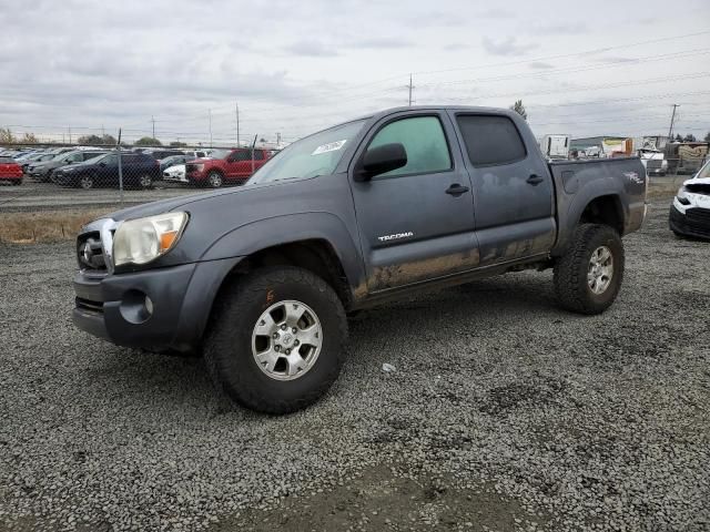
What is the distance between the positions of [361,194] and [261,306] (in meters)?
1.00

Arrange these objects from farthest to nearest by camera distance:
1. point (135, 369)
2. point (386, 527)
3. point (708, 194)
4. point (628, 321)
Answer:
1. point (708, 194)
2. point (628, 321)
3. point (135, 369)
4. point (386, 527)

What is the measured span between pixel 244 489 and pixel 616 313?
12.8 ft

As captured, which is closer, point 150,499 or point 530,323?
point 150,499

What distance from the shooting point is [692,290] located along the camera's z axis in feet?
19.0

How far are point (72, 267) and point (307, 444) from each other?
5.87m

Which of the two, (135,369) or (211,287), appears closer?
(211,287)

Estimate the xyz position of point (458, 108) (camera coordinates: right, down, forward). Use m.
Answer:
(0.81, -1.24, 4.28)

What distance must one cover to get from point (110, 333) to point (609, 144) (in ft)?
152

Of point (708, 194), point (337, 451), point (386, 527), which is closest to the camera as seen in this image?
point (386, 527)

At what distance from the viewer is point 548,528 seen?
7.06ft

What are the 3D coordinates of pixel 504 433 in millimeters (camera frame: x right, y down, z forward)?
(782, 881, 2861)

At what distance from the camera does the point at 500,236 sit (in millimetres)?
4141

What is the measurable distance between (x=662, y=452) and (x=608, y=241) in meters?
2.55

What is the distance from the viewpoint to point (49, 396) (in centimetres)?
344

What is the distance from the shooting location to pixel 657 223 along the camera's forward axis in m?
11.9

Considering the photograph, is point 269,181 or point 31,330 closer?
point 269,181

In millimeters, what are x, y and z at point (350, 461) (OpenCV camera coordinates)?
(-24, 952, 2654)

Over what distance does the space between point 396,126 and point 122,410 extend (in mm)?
2560

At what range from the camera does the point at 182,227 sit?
9.46 feet

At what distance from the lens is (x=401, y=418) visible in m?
3.07

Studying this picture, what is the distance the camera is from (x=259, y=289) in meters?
2.97

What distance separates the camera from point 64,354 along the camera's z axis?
13.8 ft
